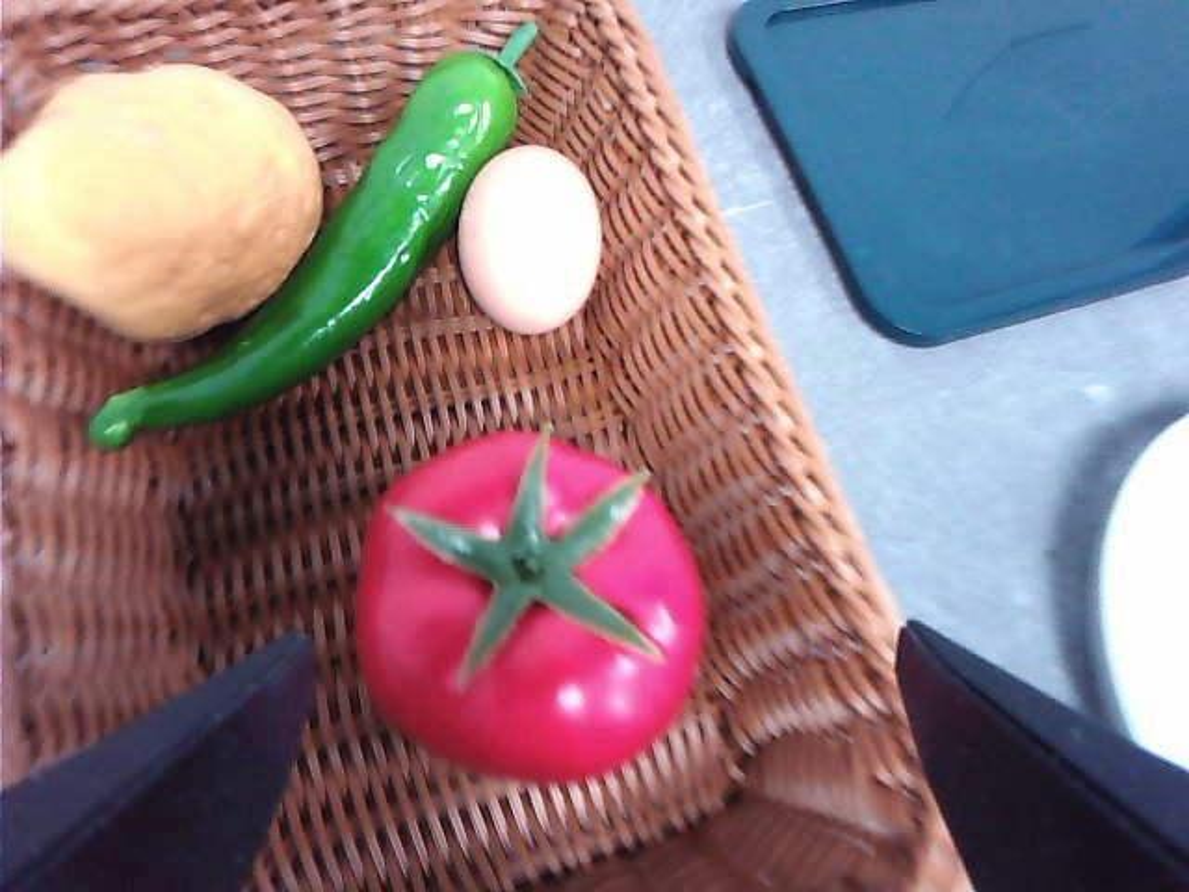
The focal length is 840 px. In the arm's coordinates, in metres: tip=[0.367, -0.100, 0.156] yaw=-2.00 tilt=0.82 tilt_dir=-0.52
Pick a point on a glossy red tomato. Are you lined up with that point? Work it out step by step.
Glossy red tomato: pixel (563, 701)
Where the gripper would land, going straight down: (588, 710)
Gap right in the image ≈ -0.005 m
Gap up in the image ≈ 0.002 m
Image right, in the arm's axes = (cos(yaw), sin(yaw)) = (cos(-2.00), sin(-2.00)) = (-0.416, -0.909)
Image up, in the arm's axes = (-sin(yaw), cos(yaw)) = (0.909, -0.416)
Move = gap right * image right + gap up * image up = -0.005 * (-0.416, -0.909) + 0.002 * (0.909, -0.416) = (0.004, 0.004) m
Goal = tip + move = (0.367, -0.100) + (0.004, 0.004) = (0.371, -0.096) m
Distance to move = sqrt(0.004^2 + 0.004^2) = 0.006 m
Lined up (within 0.02 m)? 0.006 < 0.02, so yes
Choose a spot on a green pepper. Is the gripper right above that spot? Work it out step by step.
Green pepper: pixel (394, 222)
Where the gripper would land, going straight down: (588, 710)
Gap right in the image ≈ -0.058 m
Gap up in the image ≈ 0.145 m
Image right, in the arm's axes = (cos(yaw), sin(yaw)) = (cos(-2.00), sin(-2.00)) = (-0.416, -0.909)
Image up, in the arm's axes = (-sin(yaw), cos(yaw)) = (0.909, -0.416)
Move = gap right * image right + gap up * image up = -0.058 * (-0.416, -0.909) + 0.145 * (0.909, -0.416) = (0.156, -0.008) m
Goal = tip + move = (0.367, -0.100) + (0.156, -0.008) = (0.523, -0.108) m
Distance to move = sqrt(0.156^2 + (-0.008)^2) = 0.156 m
Lined up (within 0.02 m)? 0.156 >= 0.02, so no
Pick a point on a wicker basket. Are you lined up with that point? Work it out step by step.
Wicker basket: pixel (162, 556)
Where the gripper would land, going straight down: (588, 710)
Gap right in the image ≈ -0.111 m
Gap up in the image ≈ 0.047 m
Image right, in the arm's axes = (cos(yaw), sin(yaw)) = (cos(-2.00), sin(-2.00)) = (-0.416, -0.909)
Image up, in the arm's axes = (-sin(yaw), cos(yaw)) = (0.909, -0.416)
Move = gap right * image right + gap up * image up = -0.111 * (-0.416, -0.909) + 0.047 * (0.909, -0.416) = (0.089, 0.081) m
Goal = tip + move = (0.367, -0.100) + (0.089, 0.081) = (0.456, -0.019) m
Distance to move = sqrt(0.089^2 + 0.081^2) = 0.120 m
Lined up (within 0.02 m)? 0.120 >= 0.02, so no
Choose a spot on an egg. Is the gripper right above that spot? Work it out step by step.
Egg: pixel (530, 233)
Where the gripper would land, going straight down: (588, 710)
Gap right in the image ≈ -0.016 m
Gap up in the image ≈ 0.137 m
Image right, in the arm's axes = (cos(yaw), sin(yaw)) = (cos(-2.00), sin(-2.00)) = (-0.416, -0.909)
Image up, in the arm's axes = (-sin(yaw), cos(yaw)) = (0.909, -0.416)
Move = gap right * image right + gap up * image up = -0.016 * (-0.416, -0.909) + 0.137 * (0.909, -0.416) = (0.131, -0.042) m
Goal = tip + move = (0.367, -0.100) + (0.131, -0.042) = (0.498, -0.142) m
Distance to move = sqrt(0.131^2 + (-0.042)^2) = 0.138 m
Lined up (within 0.02 m)? 0.138 >= 0.02, so no
